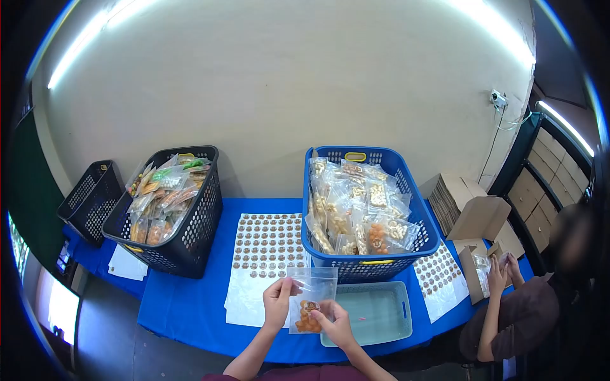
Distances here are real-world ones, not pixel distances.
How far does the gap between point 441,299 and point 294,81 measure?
1149 mm

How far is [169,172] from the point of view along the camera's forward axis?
675 millimetres

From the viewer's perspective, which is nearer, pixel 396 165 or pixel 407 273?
pixel 407 273

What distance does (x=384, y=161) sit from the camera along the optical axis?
2.886ft

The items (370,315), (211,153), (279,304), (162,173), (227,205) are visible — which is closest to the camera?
(279,304)

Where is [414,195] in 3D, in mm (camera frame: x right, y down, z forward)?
(418, 6, 689)

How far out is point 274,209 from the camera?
1.021m

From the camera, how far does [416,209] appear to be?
66.0 cm

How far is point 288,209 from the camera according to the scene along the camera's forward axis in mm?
1032

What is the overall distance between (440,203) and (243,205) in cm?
115.7

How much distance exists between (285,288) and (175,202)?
584mm

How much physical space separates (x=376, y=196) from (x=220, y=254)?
709mm

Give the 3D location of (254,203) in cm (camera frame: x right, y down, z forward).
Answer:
(-29.9, 5.7, 105.1)

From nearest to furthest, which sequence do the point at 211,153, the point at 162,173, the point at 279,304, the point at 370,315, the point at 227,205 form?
the point at 279,304, the point at 370,315, the point at 162,173, the point at 211,153, the point at 227,205

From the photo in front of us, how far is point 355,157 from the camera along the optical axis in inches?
34.57

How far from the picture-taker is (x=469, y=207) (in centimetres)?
71.8

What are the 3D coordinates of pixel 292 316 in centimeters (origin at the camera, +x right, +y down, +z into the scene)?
(-3.2, 25.9, 35.0)

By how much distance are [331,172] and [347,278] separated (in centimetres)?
43.3

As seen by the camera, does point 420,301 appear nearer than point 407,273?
Yes

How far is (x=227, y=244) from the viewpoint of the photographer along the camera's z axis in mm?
813

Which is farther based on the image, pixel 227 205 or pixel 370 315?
pixel 227 205

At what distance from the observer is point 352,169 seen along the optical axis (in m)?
0.801

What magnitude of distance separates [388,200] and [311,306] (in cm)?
53.3
